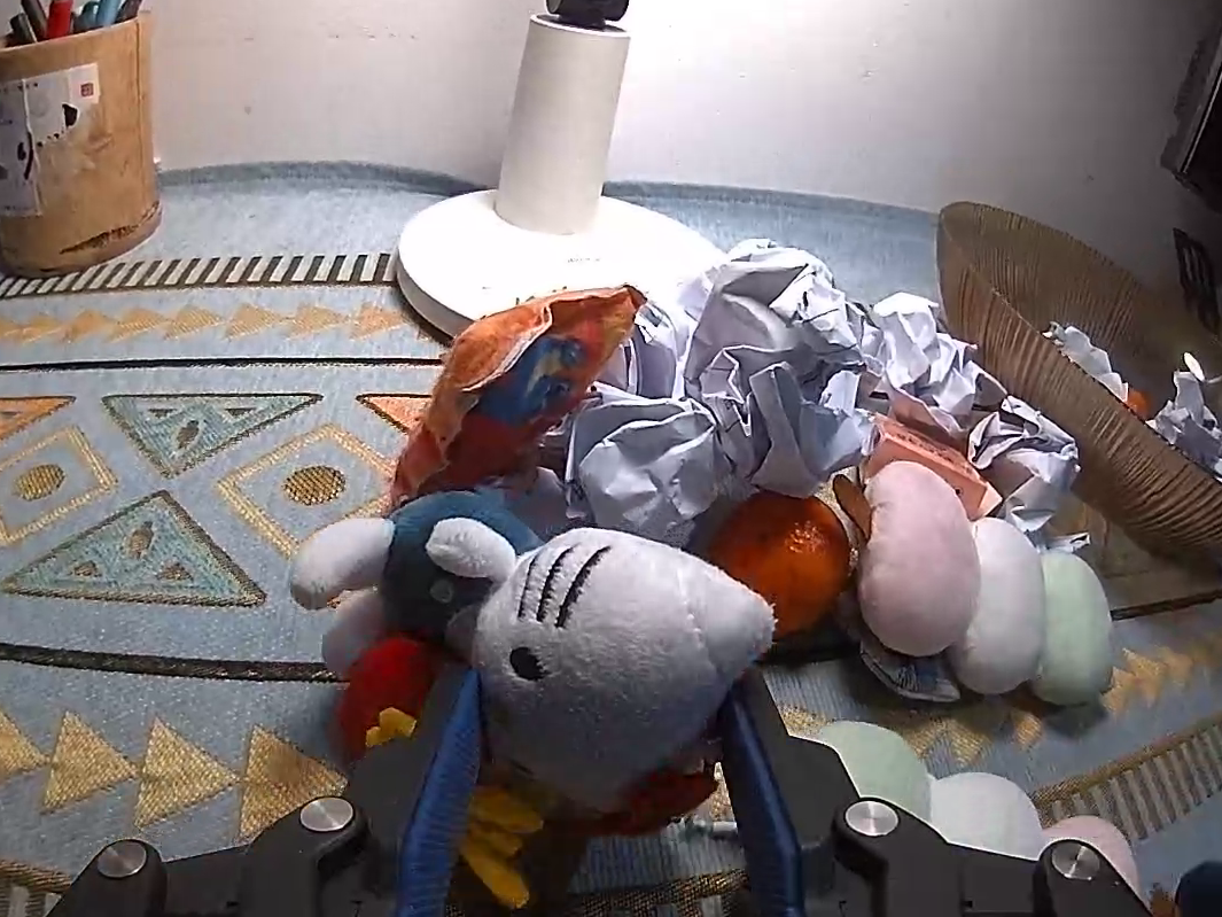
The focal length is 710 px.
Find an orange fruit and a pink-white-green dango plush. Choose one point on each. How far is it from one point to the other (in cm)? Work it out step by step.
Orange fruit: pixel (781, 557), depth ≈ 17.3 cm
Pink-white-green dango plush: pixel (993, 593), depth ≈ 17.4 cm
Gap across the image ≈ 6.5 cm
Depth gap = 17.4 - 17.3 = 0.1 cm
Total distance = √(gap across the image² + depth gap²) = √(6.5² + 0.1²) = 6.5 cm
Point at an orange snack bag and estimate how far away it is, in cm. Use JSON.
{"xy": [523, 390], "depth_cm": 15.6}
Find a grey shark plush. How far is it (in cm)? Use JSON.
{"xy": [604, 654], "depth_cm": 10.6}
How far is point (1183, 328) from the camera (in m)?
0.334
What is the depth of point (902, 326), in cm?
24.6
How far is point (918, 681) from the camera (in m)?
0.175
